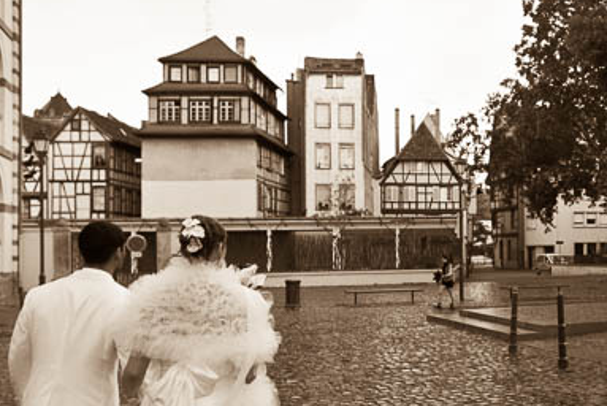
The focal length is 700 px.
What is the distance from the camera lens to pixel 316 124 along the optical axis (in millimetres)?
60997

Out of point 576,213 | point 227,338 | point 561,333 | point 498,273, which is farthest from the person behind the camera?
point 576,213

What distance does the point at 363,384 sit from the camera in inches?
398

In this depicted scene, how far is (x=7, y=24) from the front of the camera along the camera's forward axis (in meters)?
27.9

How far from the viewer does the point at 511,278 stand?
4325cm

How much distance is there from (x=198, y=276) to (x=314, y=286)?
3839 cm

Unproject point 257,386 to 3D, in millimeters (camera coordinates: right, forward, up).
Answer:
(-227, 3588, -942)

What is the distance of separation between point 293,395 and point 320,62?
178 feet

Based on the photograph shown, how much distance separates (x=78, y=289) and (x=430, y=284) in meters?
35.4

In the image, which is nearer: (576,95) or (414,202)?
(576,95)

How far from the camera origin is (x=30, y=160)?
104 ft

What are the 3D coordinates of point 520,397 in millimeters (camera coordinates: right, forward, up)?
(2842, 8626, -2541)

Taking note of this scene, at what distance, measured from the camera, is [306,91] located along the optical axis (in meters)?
61.5

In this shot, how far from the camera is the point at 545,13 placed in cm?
3807

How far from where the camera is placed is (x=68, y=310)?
150 inches

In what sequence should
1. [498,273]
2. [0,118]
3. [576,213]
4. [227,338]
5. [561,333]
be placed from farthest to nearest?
[576,213], [498,273], [0,118], [561,333], [227,338]

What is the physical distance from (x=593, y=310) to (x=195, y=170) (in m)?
36.8

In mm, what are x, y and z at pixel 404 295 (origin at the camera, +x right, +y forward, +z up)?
(4568, 30791, -4152)

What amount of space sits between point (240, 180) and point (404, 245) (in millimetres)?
14190

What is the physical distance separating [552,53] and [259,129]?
23.0 meters

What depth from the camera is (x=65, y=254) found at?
33.0 metres

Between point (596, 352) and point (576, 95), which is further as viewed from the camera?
point (576, 95)

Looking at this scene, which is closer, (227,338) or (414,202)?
(227,338)
